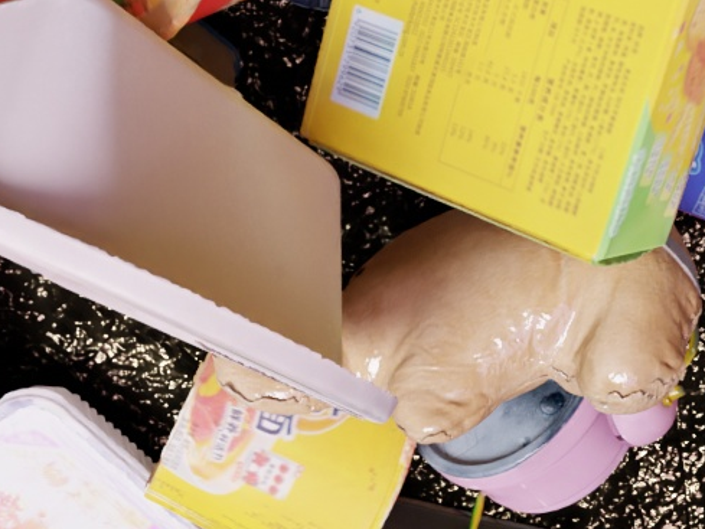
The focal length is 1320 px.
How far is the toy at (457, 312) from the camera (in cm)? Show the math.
Edges: (214, 361), (698, 287)
Actual size ≈ 23.2 cm
Size in pixels = √((698 − 214)² + (361 − 287)²) = 490 px
Distance = focal length × actual size ÷ size in pixels = 1320 × 23.2 ÷ 490 = 62.5 cm
